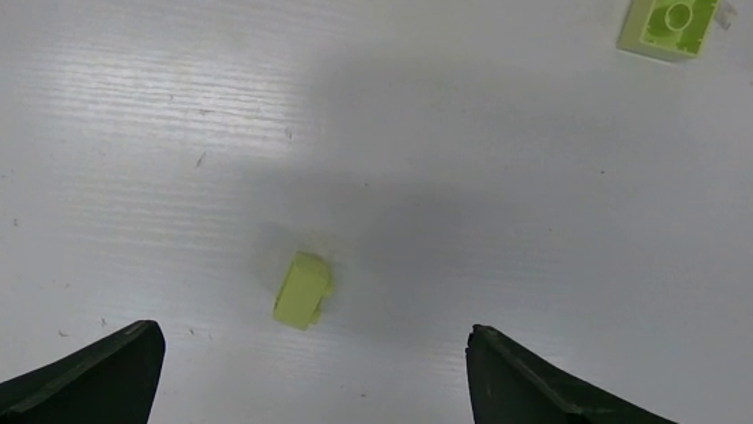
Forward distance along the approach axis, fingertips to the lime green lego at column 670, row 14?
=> The lime green lego at column 670, row 14 is 18 cm ahead.
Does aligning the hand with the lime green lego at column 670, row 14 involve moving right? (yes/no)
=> Yes.
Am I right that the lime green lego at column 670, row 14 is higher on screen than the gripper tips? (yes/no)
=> Yes.
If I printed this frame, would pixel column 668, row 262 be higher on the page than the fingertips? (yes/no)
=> Yes.
